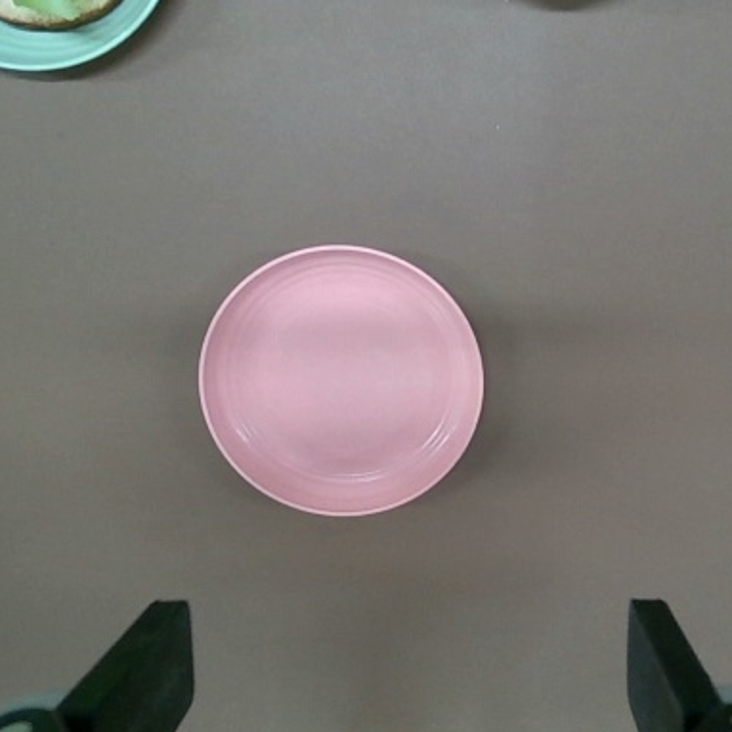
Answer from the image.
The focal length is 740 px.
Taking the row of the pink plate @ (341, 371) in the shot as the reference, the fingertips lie below it.
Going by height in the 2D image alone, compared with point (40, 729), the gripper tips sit higher.
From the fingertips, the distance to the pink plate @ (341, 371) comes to 0.387 m.
